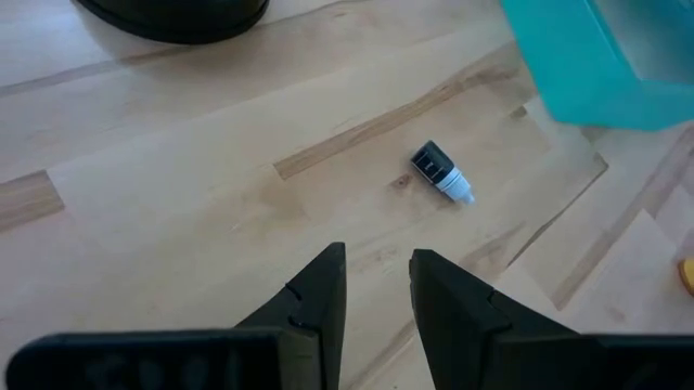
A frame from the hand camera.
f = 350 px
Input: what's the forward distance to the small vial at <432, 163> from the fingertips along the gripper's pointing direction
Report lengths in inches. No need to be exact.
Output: 5 inches.
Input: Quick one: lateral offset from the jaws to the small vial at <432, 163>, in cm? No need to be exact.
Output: Right by 4 centimetres.
